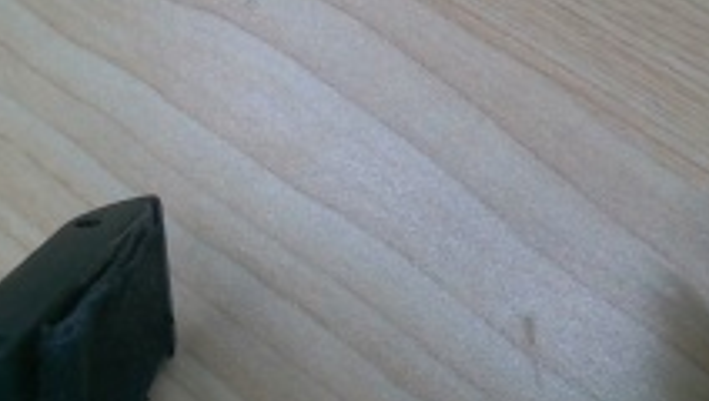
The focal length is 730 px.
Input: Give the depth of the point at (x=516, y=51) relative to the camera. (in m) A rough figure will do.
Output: 0.13 m
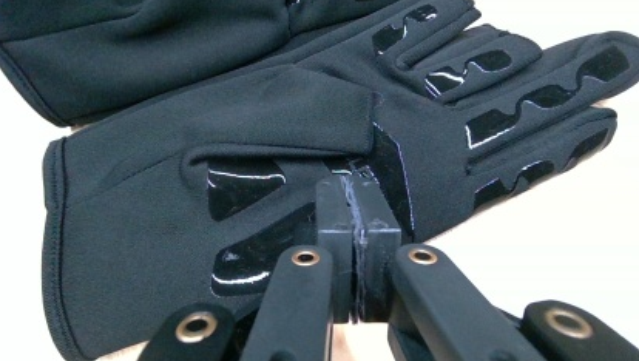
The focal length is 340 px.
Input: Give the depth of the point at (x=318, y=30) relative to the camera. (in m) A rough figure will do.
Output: 0.19 m
